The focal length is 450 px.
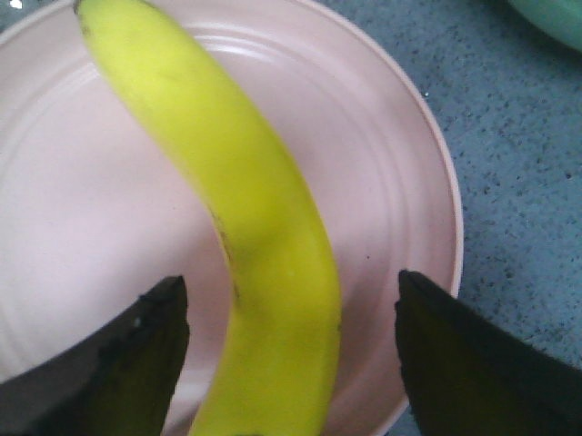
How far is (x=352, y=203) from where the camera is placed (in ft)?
0.599

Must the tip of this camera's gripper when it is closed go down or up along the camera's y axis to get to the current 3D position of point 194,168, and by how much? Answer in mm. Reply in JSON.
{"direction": "up", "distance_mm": 43}

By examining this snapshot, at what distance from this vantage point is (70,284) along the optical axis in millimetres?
169

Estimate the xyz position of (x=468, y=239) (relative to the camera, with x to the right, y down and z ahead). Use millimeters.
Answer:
(74, 17, 188)

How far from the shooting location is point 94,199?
0.581ft

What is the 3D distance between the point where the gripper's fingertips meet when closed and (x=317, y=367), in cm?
2.4

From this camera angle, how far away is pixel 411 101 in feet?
0.582

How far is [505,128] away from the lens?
0.666ft

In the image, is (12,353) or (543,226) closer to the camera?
(12,353)

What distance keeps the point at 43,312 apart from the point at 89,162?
59 millimetres

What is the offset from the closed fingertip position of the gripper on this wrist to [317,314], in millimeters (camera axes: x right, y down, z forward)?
(8, 1, 18)

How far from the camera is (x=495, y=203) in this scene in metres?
0.193

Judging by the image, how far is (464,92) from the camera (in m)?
0.206

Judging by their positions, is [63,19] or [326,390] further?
[63,19]

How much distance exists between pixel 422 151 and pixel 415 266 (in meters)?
0.045

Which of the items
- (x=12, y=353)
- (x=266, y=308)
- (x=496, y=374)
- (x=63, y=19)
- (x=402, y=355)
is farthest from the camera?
(x=63, y=19)

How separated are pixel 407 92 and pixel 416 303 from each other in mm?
103

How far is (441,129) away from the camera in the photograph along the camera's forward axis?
200 millimetres

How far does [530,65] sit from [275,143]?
14.0 cm

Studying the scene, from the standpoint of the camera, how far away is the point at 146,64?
0.147m

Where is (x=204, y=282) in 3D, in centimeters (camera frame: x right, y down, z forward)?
(-3.4, 3.2, 17.3)

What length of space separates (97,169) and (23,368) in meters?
0.076

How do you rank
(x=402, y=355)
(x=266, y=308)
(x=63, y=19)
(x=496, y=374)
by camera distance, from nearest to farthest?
1. (x=496, y=374)
2. (x=402, y=355)
3. (x=266, y=308)
4. (x=63, y=19)

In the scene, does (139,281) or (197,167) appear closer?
(197,167)

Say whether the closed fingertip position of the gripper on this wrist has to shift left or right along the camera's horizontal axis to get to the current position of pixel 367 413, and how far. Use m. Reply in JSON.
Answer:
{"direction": "right", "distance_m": 0.025}

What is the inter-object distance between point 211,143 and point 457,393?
9.7cm

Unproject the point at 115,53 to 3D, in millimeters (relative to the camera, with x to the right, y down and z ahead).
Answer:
(-59, -49, 152)
